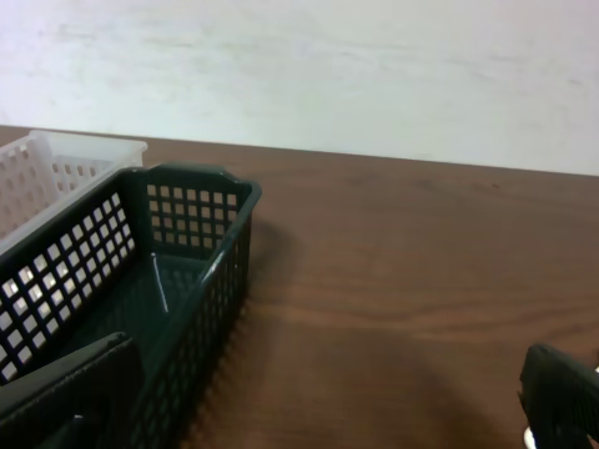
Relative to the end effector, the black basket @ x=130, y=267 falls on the left.
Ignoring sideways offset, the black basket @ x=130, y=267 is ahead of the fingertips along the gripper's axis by 9.4 in.
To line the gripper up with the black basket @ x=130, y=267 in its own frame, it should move 7.1 in to the left and 4.6 in down.
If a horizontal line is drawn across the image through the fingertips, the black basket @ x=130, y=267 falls above it.
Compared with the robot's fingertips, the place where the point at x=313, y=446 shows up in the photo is lower.
